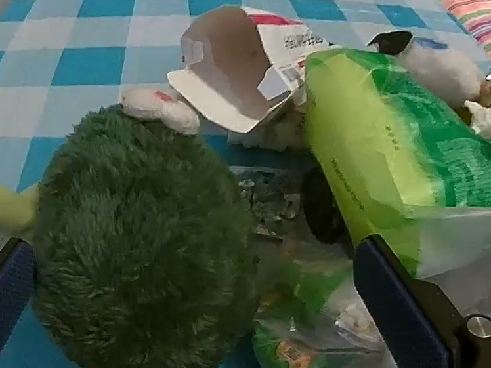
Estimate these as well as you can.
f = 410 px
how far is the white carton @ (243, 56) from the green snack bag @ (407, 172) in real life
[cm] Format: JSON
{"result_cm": 10.2}

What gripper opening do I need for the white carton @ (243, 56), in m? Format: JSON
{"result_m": 0.069}

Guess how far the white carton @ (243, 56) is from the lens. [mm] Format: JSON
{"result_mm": 210}

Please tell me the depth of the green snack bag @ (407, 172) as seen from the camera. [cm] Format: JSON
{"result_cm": 15.6}

